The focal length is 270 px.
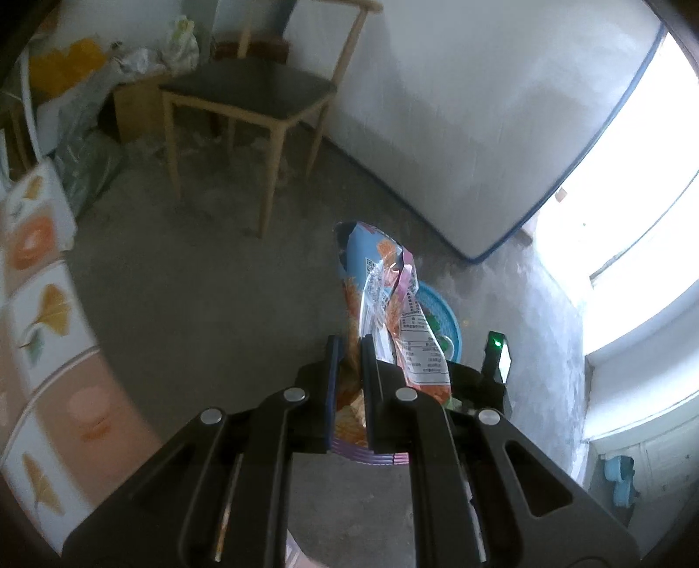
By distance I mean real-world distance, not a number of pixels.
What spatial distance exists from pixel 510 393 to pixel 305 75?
1.228 m

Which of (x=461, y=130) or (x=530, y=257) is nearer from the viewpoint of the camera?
(x=461, y=130)

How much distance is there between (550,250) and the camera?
1.507 metres

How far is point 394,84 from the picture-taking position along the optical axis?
2.712 feet

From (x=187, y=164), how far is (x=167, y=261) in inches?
17.96

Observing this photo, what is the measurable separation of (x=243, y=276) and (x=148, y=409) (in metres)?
0.438

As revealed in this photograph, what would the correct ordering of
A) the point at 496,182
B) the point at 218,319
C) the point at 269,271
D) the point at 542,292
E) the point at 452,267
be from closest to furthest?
1. the point at 218,319
2. the point at 269,271
3. the point at 496,182
4. the point at 452,267
5. the point at 542,292

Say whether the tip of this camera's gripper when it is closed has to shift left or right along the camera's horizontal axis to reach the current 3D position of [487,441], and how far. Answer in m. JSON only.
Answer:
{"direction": "right", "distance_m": 0.035}

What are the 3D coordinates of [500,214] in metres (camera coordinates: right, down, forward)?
(0.552, -0.239, 0.871)

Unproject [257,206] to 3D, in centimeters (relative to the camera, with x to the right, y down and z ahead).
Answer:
(-31.4, -24.1, 83.3)

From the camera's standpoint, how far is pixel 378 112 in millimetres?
938

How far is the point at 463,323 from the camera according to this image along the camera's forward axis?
86.5cm

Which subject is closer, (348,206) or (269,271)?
(269,271)

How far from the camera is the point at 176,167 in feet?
2.140

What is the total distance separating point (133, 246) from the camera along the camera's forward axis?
1.982 feet

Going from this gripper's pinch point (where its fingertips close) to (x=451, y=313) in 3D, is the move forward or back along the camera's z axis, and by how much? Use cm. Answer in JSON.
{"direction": "forward", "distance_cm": 43.2}

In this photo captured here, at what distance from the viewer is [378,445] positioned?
0.064 meters

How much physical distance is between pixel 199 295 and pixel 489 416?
0.706m

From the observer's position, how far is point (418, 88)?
30.95 inches

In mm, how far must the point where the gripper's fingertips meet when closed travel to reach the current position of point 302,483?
557

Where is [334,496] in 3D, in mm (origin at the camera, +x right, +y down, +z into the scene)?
(-40, 506, 473)

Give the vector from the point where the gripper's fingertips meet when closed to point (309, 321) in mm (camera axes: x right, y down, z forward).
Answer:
(-110, 78, 560)

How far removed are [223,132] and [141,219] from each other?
558 mm

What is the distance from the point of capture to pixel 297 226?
844 mm

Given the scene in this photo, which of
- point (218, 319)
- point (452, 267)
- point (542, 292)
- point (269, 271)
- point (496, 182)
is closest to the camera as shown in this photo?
point (218, 319)

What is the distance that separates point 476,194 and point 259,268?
2.602 feet

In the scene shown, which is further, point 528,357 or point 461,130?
point 528,357
